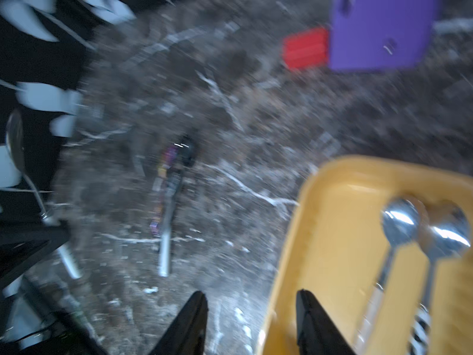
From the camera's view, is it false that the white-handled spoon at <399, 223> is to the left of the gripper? yes
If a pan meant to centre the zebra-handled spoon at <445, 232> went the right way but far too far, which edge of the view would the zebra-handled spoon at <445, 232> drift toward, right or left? left
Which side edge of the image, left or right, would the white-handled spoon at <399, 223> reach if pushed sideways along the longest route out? left
